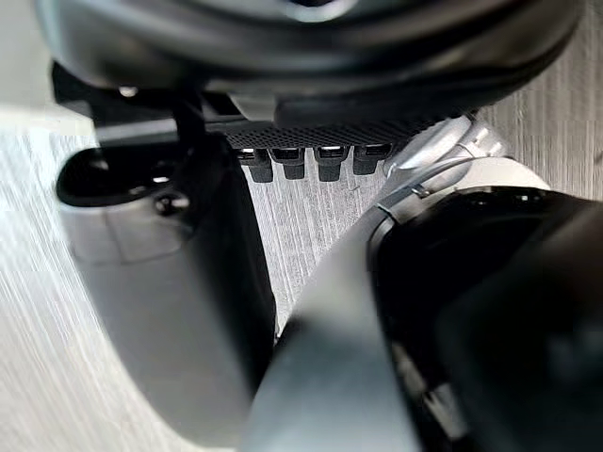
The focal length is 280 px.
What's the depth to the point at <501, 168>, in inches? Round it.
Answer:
7 in or so.
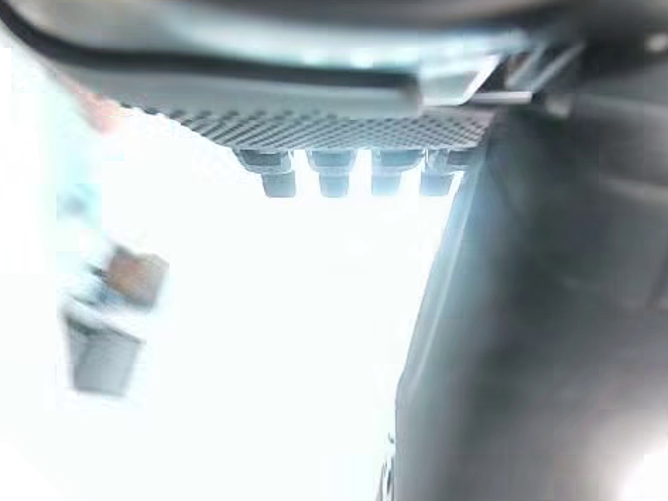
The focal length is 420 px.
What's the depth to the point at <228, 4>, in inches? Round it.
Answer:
2 in or so.
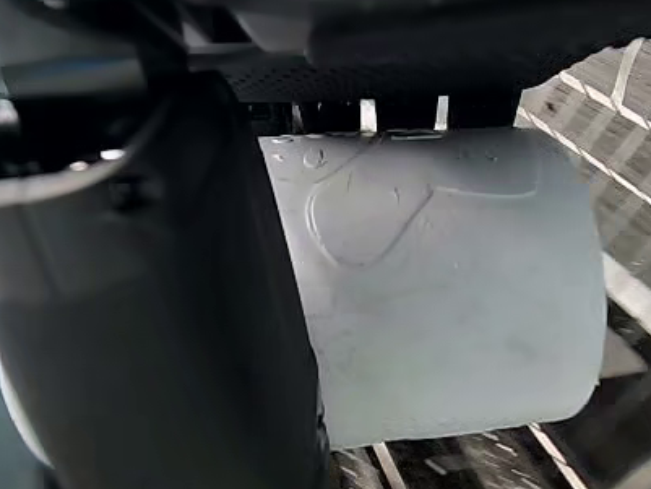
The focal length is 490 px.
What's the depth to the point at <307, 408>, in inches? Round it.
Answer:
3 in or so.
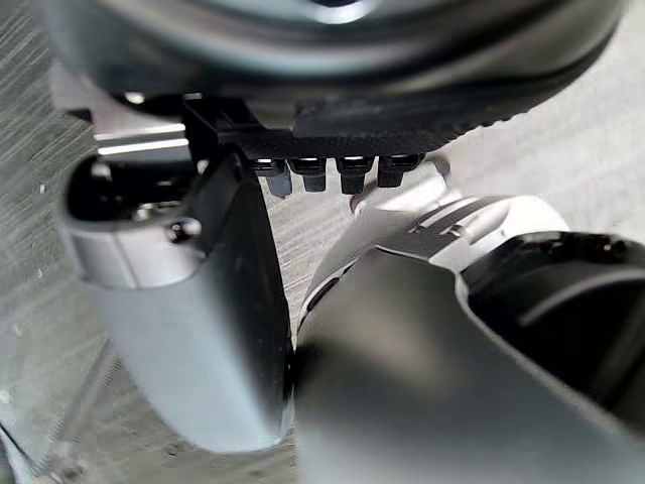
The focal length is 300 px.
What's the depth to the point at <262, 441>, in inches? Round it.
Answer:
3 in or so.
